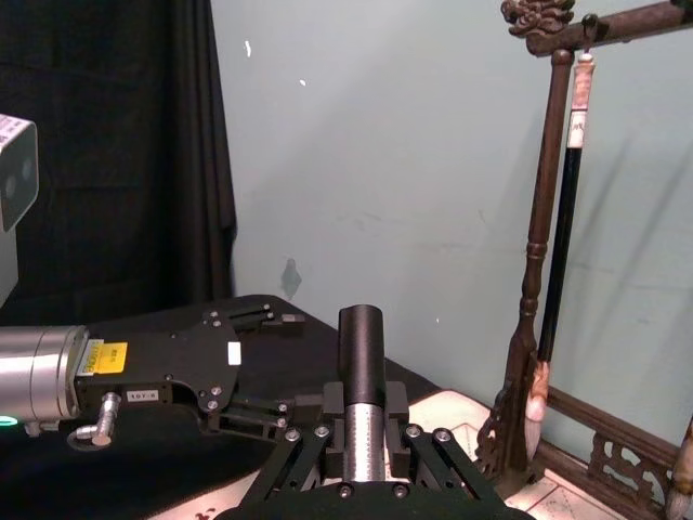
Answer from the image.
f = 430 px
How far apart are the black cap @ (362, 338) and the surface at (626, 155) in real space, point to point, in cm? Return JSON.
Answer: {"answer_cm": 29.2}
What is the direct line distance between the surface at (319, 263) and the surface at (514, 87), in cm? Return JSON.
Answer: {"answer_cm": 39.5}
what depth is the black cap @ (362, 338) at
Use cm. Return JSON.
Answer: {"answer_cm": 16.7}
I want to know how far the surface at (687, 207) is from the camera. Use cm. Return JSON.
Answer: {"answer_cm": 30.6}
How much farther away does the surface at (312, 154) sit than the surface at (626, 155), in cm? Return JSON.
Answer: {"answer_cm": 33.8}
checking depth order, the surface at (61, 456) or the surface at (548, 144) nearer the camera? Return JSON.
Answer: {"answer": "surface at (548, 144)"}
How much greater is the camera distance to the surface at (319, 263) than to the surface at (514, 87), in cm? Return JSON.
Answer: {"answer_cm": 29.3}
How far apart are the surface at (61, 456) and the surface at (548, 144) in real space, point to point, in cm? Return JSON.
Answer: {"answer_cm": 46.9}
